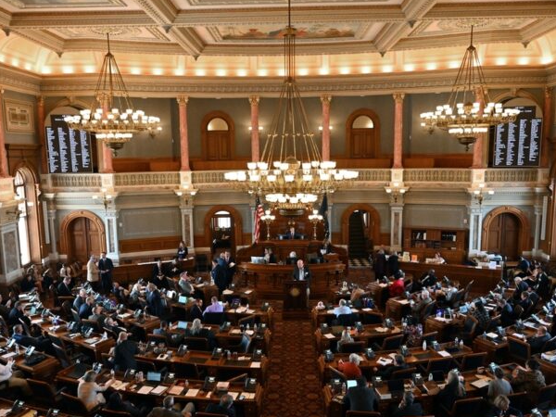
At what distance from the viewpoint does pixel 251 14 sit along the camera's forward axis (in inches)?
473

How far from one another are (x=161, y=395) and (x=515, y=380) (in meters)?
5.97

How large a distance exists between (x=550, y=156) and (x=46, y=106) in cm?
1981

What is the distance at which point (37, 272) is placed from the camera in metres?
17.8

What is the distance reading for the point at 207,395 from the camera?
792 centimetres

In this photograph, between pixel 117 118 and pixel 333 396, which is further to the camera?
pixel 117 118

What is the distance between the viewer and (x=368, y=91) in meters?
20.4

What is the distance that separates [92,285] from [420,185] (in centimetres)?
1345

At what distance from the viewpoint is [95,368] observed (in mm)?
8794

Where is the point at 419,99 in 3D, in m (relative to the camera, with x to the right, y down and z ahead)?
(6.37, -4.91, 21.44)

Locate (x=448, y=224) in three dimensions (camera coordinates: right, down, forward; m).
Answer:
(7.17, 0.69, 19.99)

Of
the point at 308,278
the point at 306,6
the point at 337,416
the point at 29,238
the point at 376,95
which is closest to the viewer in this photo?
the point at 337,416

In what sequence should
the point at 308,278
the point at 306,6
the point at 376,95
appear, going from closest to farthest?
1. the point at 306,6
2. the point at 308,278
3. the point at 376,95

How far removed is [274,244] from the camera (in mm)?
18552

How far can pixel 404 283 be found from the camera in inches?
593

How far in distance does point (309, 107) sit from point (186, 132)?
5.97 metres

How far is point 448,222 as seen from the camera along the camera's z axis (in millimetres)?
19971

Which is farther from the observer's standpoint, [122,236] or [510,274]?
[122,236]

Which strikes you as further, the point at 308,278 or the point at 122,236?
the point at 122,236

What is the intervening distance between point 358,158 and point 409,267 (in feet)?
20.8

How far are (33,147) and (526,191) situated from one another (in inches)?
764

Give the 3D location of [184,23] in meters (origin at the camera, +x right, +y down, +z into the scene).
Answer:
(-2.40, -4.76, 12.25)

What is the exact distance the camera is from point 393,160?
836 inches
